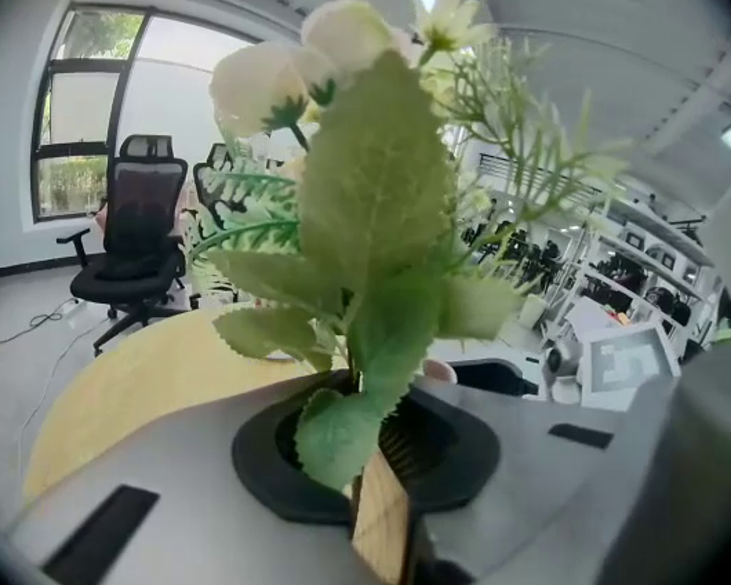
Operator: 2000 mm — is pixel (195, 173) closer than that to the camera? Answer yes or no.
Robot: Yes
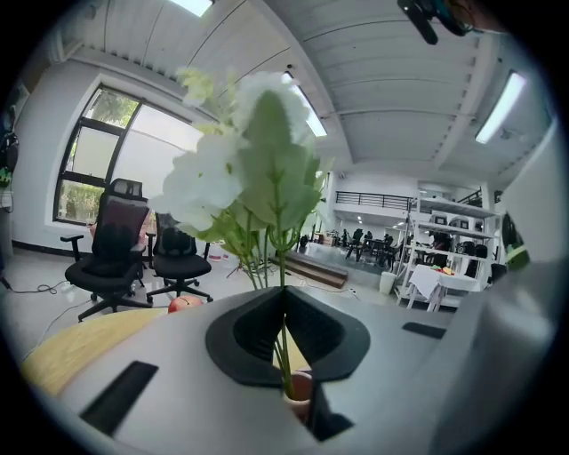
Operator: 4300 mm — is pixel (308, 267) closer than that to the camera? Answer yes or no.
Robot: Yes
